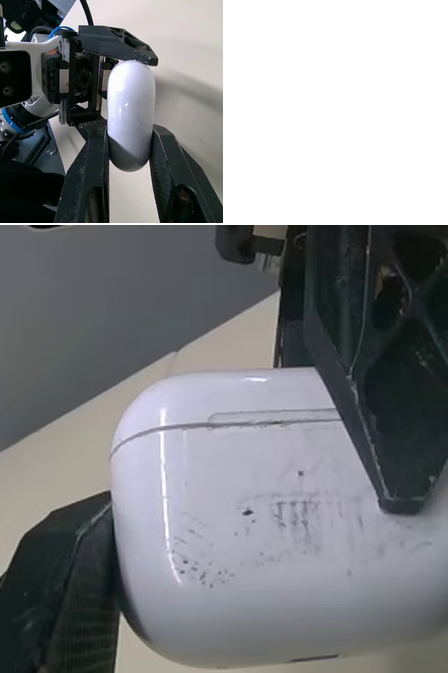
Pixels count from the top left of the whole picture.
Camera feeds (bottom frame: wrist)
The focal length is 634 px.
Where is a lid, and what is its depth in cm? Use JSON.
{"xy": [211, 401], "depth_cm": 9.3}
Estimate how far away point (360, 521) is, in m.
0.084
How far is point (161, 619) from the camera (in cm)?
8.0
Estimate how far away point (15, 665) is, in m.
0.062
